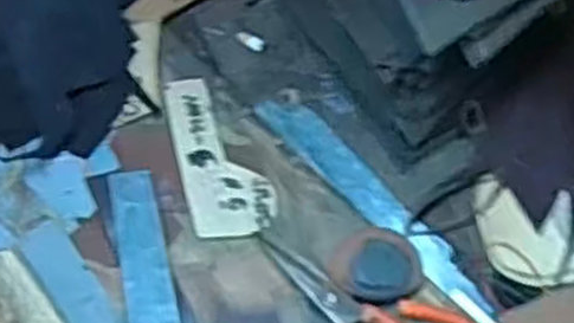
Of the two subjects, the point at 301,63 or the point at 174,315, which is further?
the point at 301,63

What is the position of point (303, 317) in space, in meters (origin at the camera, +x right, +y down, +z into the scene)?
(0.010, 0.095, 0.563)

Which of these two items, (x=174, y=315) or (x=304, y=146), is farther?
(x=304, y=146)

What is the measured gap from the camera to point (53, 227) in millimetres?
586

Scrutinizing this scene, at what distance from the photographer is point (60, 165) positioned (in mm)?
603

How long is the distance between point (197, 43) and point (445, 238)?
23.0cm

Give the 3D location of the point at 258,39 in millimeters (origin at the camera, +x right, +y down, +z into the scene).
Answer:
(-22, -91, 690)

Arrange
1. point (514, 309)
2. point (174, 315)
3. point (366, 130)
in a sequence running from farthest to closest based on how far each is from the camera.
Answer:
point (366, 130) > point (514, 309) > point (174, 315)

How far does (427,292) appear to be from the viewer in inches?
22.75

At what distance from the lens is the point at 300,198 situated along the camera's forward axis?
1.977ft

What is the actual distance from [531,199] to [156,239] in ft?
0.832

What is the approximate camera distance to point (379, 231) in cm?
59.1

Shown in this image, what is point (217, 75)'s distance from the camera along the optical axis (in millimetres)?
659

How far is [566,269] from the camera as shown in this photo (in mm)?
611

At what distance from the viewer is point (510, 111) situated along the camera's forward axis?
65.2 centimetres

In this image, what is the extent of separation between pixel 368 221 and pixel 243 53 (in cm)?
16.5

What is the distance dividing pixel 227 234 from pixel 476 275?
0.535 feet

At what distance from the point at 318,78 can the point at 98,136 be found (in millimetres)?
169

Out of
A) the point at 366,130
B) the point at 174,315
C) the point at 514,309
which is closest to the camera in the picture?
the point at 174,315

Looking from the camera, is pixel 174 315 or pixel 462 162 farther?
pixel 462 162

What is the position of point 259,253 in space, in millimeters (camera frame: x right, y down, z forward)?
(-18, 58, 583)

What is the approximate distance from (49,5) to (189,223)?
7.00 inches

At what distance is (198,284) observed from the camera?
1.876ft
